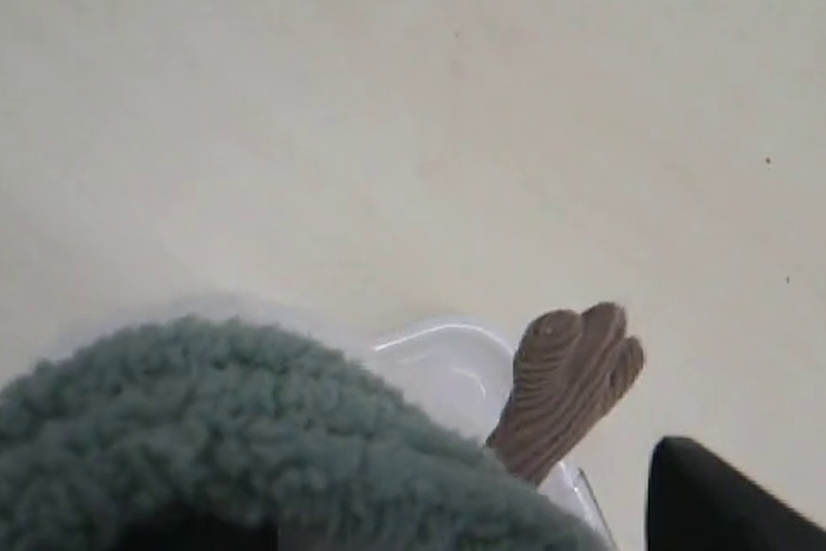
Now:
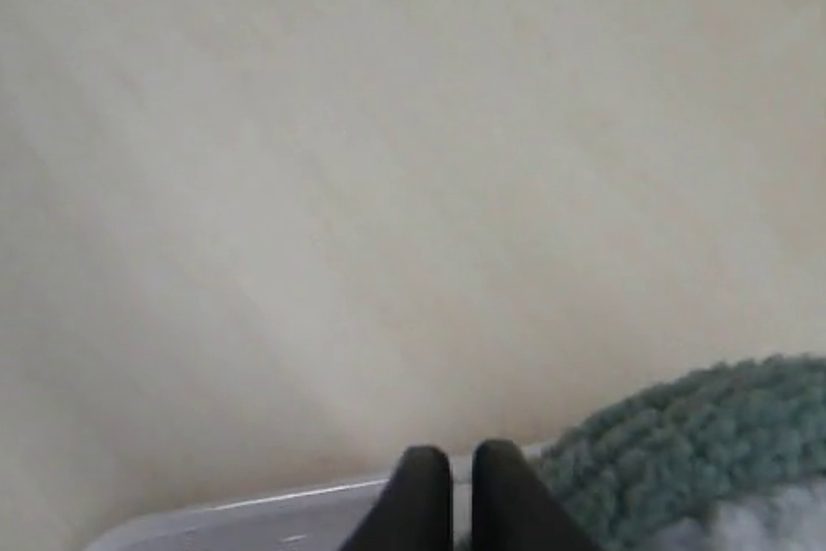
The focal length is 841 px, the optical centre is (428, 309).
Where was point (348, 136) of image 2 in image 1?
[10, 156]
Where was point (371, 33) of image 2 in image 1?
[19, 63]
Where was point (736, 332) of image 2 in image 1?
[392, 257]
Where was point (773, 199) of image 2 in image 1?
[409, 137]
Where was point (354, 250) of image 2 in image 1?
[31, 254]
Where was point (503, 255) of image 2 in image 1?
[170, 232]
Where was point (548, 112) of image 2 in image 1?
[192, 100]
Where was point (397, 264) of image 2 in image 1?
[73, 258]
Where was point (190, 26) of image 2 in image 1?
out of view
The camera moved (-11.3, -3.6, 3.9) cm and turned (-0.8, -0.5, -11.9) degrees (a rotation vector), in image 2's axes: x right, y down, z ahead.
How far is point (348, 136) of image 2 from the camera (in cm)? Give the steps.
Match in image 1: (10, 156)
Lens distortion: small
Corrected for the turn = (10, 156) rotated by (0.8, 0.5, 11.9) degrees = (59, 62)
Shift in x = 59 − 348 = -289 px
Pixels from centre = 59 − 428 = -369 px
Depth = (focal length × move right − pixels from centre × move ahead) ÷ shift = (841 × (-11.3) − (-369) × 3.9) ÷ (-289) = (-9503.3 − (-1439.1)) ÷ (-289) = -8064.2 ÷ (-289) = 27.9 cm
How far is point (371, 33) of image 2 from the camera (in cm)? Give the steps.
Match in image 1: (19, 63)
Lens distortion: small
Corrected for the turn = (19, 63) rotated by (0.8, 0.5, 11.9) degrees = (87, -27)
Shift in x = 87 − 371 = -284 px
Pixels from centre = 87 − 428 = -341 px
Depth = (focal length × move right − pixels from centre × move ahead) ÷ shift = (841 × (-11.3) − (-341) × 3.9) ÷ (-284) = (-9503.3 − (-1329.9)) ÷ (-284) = -8173.4 ÷ (-284) = 28.8 cm
